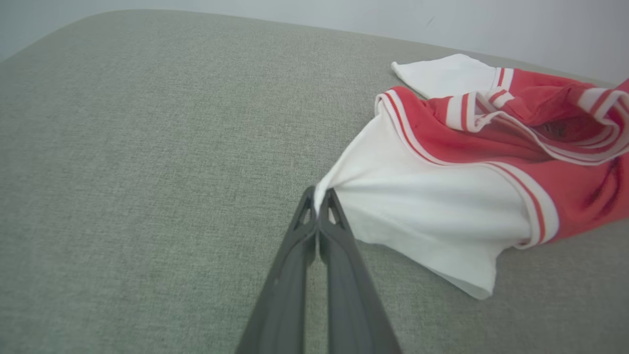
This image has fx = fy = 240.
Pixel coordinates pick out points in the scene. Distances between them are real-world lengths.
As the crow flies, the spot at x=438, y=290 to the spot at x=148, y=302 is 15.8 centimeters.
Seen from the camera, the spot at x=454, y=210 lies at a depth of 12.8 centimeters.
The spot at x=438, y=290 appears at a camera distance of 13.6 centimeters.
